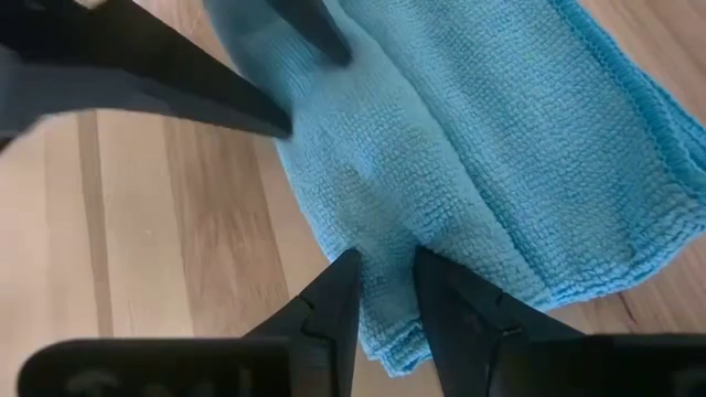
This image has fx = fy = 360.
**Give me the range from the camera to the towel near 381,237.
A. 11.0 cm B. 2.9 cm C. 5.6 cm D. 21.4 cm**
A.

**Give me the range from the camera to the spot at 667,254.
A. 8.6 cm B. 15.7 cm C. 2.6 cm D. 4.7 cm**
A.

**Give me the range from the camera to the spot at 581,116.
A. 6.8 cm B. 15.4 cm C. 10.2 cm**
C.

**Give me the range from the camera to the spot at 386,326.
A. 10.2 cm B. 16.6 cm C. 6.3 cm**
A.

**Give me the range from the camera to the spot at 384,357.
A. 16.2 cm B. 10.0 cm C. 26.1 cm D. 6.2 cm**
B.

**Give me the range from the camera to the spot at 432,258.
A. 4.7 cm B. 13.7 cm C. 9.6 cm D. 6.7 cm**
C.

